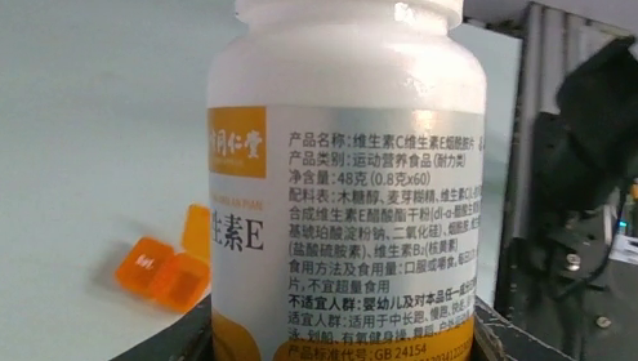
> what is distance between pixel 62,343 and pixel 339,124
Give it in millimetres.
367 millimetres
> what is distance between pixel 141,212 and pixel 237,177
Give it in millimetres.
389 millimetres
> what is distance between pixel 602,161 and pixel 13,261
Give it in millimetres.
447 millimetres
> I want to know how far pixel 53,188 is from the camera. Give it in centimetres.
45.9 centimetres
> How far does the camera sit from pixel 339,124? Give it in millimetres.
81 millimetres
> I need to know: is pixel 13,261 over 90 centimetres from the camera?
No
